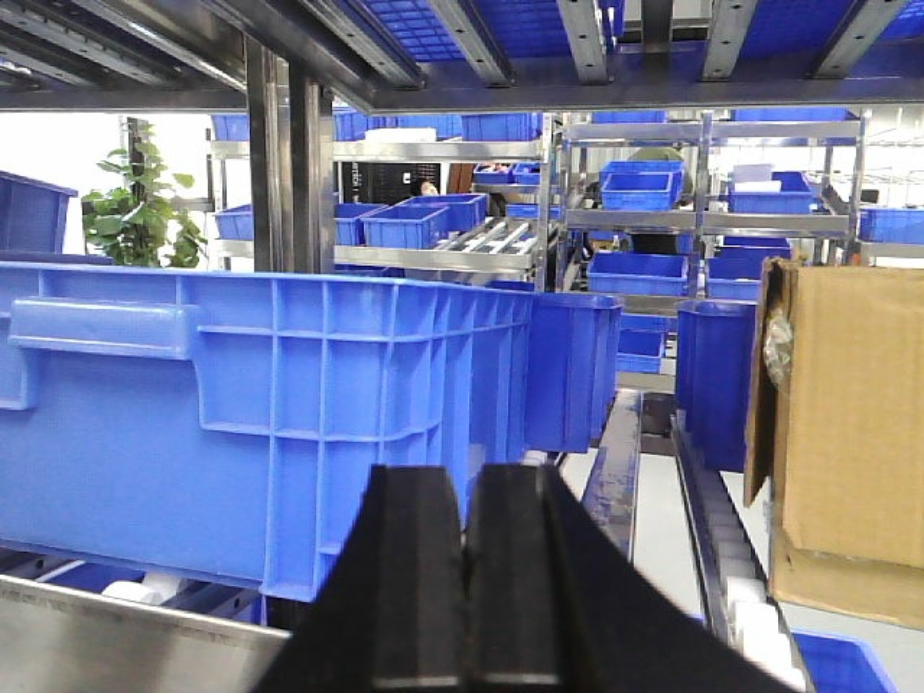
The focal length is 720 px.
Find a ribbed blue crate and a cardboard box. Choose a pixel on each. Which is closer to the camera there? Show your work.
Ribbed blue crate: at (276, 419), depth: about 34.8 cm
Cardboard box: at (852, 419), depth: about 39.1 cm
Compare the depths: 34.8 < 39.1
Answer: ribbed blue crate
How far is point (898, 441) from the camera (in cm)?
38.3
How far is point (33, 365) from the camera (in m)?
0.381
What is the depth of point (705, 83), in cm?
104.4
